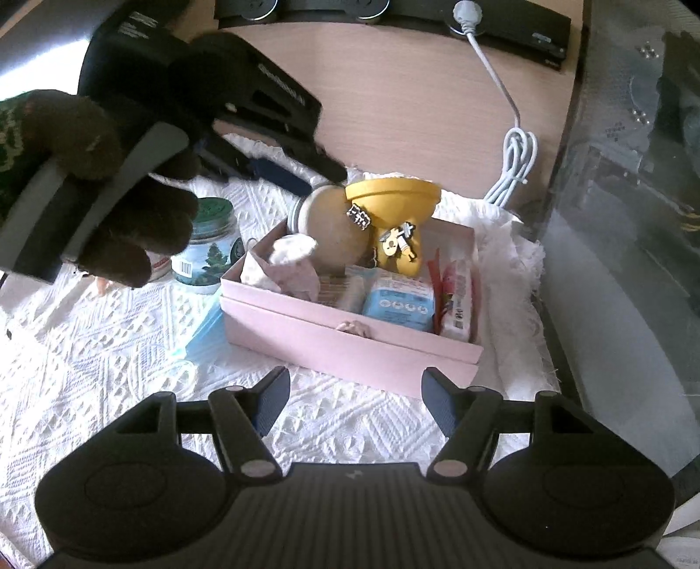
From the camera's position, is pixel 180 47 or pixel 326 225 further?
pixel 326 225

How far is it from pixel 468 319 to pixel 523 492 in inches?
7.72

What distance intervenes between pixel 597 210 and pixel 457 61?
0.831 ft

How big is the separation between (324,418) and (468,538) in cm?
19.0

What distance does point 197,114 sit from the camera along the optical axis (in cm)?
14.1

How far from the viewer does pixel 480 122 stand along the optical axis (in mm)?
367

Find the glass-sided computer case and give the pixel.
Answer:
[621, 219]

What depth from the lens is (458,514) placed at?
4.2cm

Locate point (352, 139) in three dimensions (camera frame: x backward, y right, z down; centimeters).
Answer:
(-41.7, -0.4, -21.3)

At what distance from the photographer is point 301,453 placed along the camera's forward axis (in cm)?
19.3

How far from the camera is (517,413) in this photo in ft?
0.254

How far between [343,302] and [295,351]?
5.6 centimetres

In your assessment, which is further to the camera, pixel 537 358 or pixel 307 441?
pixel 537 358

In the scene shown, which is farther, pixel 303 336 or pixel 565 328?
pixel 565 328

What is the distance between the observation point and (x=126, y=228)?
0.133 meters

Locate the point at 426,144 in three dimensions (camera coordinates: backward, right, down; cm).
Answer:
(-40.2, 9.7, -20.1)

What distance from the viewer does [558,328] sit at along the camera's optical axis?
0.867ft

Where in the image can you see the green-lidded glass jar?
(210, 245)

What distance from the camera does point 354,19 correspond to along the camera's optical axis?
30.9cm

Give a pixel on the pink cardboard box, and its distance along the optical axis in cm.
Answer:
(350, 346), 21.9 cm
